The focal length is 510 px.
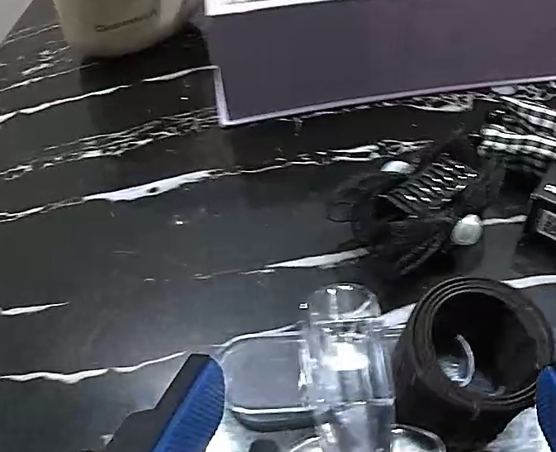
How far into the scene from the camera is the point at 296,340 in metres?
0.16

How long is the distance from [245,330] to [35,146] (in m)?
0.17

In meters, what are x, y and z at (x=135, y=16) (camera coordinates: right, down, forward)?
(-0.088, -0.121, 0.273)

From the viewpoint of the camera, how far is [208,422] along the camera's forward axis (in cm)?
10.6

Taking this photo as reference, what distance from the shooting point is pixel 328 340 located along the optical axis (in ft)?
0.41

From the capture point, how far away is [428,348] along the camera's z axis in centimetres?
11.9

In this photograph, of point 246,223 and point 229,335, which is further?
point 246,223

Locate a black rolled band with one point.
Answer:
(473, 355)

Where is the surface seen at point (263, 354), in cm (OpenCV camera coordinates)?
(-0.5, 4.0, 15.6)

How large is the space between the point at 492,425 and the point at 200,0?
0.992 ft

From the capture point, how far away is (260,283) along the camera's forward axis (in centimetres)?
17.5

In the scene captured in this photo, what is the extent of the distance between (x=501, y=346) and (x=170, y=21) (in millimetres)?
263

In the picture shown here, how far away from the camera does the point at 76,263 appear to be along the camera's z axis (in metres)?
0.19

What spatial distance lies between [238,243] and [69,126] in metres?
0.14

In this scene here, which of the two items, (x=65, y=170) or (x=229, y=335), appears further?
(x=65, y=170)

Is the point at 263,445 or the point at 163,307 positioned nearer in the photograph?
the point at 263,445

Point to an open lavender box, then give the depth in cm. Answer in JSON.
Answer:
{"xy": [420, 41], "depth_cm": 21.9}

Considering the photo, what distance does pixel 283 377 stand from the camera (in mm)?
149

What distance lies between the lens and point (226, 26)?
20.1 cm
